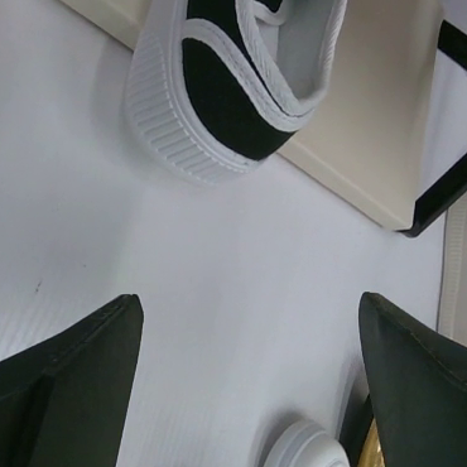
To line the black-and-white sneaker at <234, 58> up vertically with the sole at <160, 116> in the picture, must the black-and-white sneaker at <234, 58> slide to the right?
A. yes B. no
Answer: B.
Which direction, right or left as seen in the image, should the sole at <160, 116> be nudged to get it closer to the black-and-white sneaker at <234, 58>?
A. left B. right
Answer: B.
